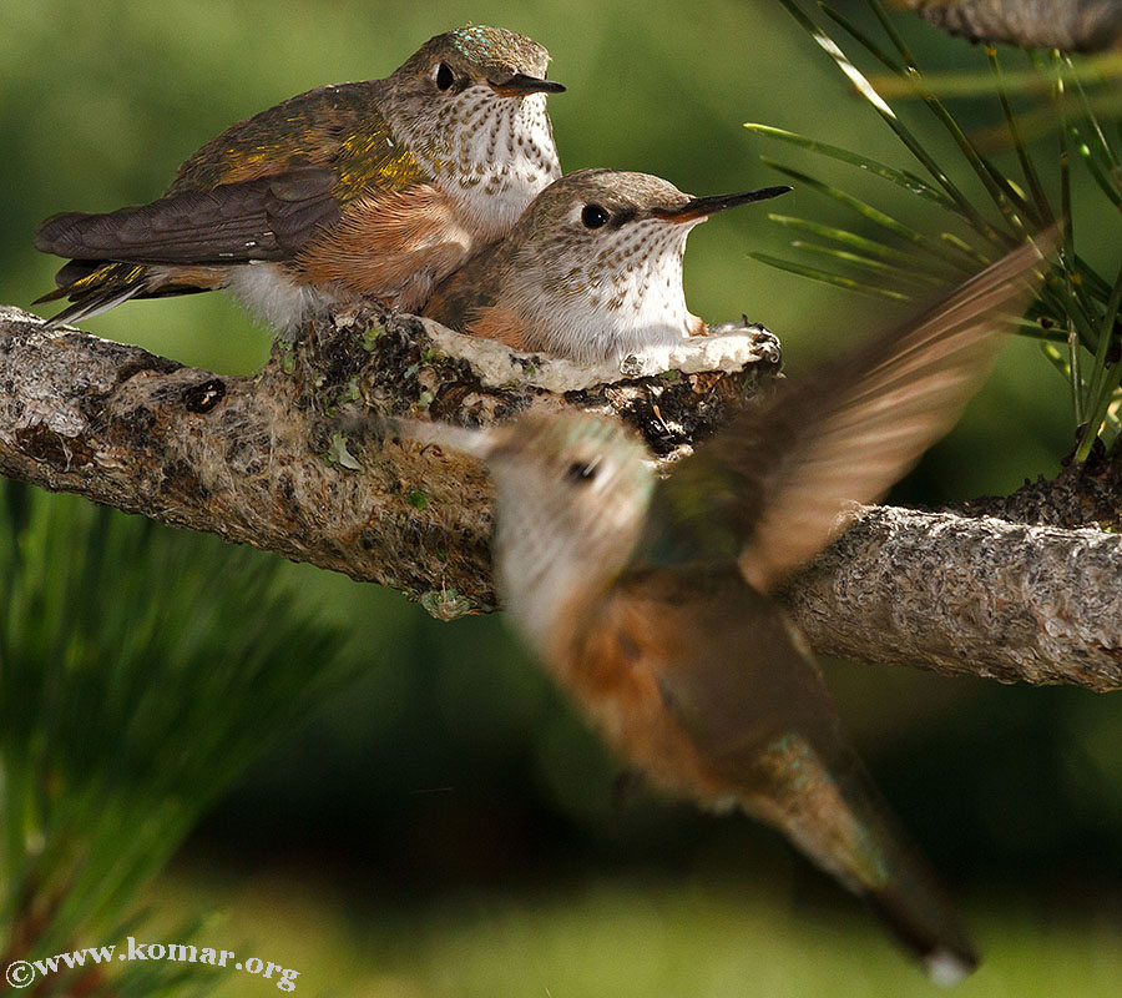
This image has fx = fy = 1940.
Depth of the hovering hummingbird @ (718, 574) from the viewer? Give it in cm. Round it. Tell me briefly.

Roughly 23 centimeters from the viewpoint.

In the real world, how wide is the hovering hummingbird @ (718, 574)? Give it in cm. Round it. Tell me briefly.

5 centimeters or so.

